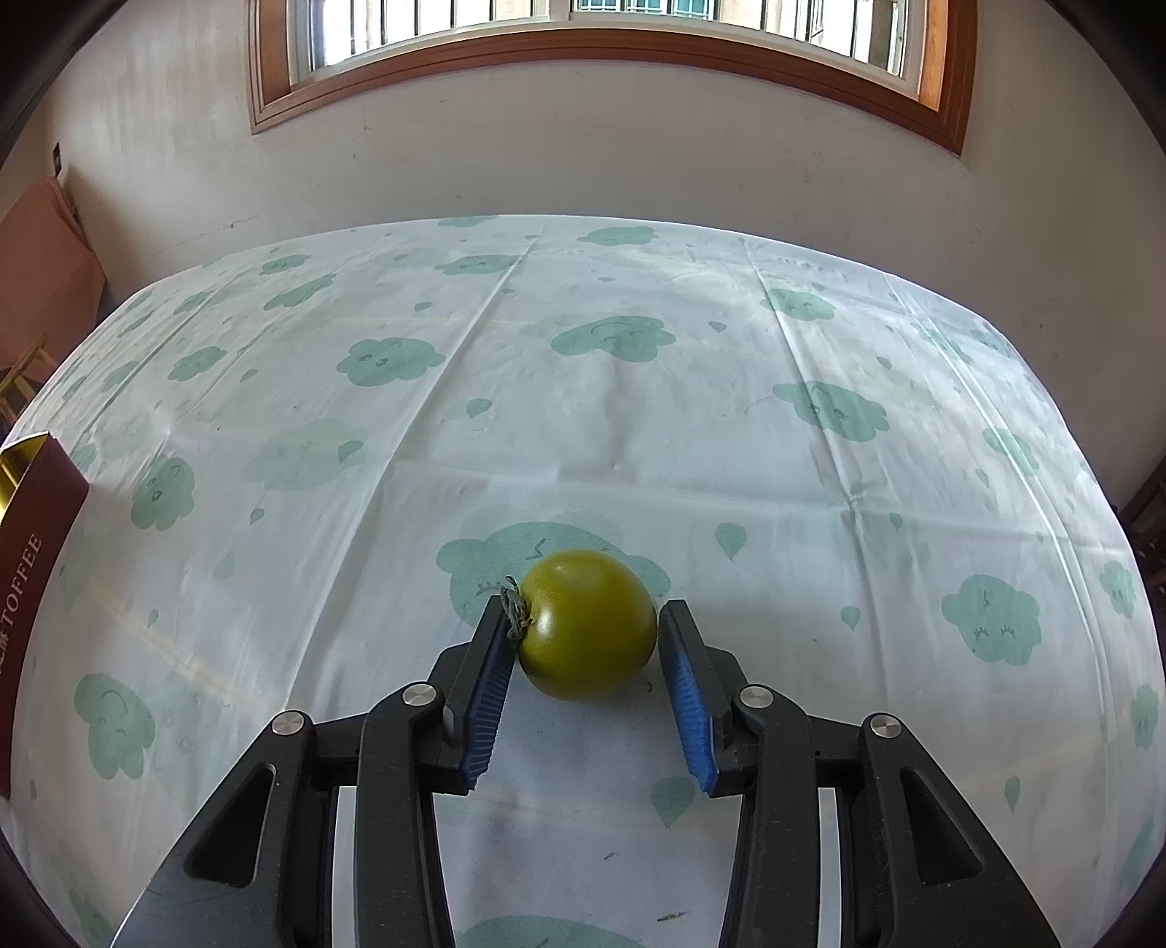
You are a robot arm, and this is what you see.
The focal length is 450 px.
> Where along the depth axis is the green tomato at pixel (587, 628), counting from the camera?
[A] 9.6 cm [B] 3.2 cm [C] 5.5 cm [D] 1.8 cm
A
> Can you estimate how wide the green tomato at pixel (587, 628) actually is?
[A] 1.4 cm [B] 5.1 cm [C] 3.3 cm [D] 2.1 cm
C
